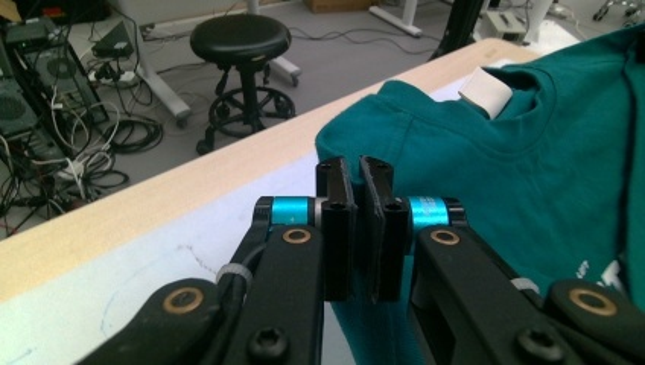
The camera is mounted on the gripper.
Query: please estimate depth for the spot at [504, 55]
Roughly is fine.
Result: 56 cm
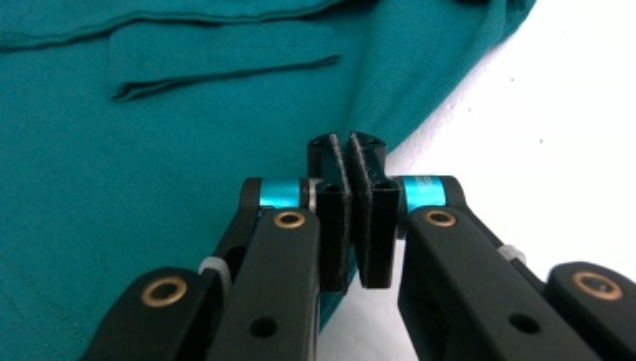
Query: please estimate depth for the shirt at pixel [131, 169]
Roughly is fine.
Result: 14 cm
